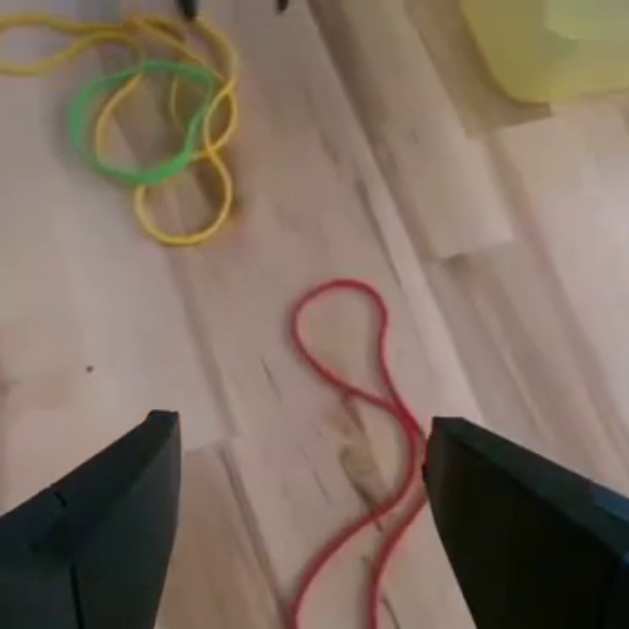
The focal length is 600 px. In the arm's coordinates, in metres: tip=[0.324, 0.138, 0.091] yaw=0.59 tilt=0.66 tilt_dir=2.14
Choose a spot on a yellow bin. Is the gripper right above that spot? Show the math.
Yellow bin: pixel (569, 48)
Where the gripper would land: (281, 471)
Offset right in the picture ≈ 0.108 m
Offset up in the picture ≈ 0.151 m
Picture right, in the arm's axes = (cos(yaw), sin(yaw)) = (cos(0.59), sin(0.59)) = (0.831, 0.556)
Picture up, in the arm's axes = (-sin(yaw), cos(yaw)) = (-0.556, 0.831)
Move = offset right × picture right + offset up × picture up = 0.108 × (0.831, 0.556) + 0.151 × (-0.556, 0.831) = (0.006, 0.186) m
Goal = tip + move = (0.324, 0.138) + (0.006, 0.186) = (0.330, 0.324) m
Distance to move = √(0.006² + 0.186²) = 0.186 m
Lined up (within 0.02 m)? 0.186 ≥ 0.02, so no
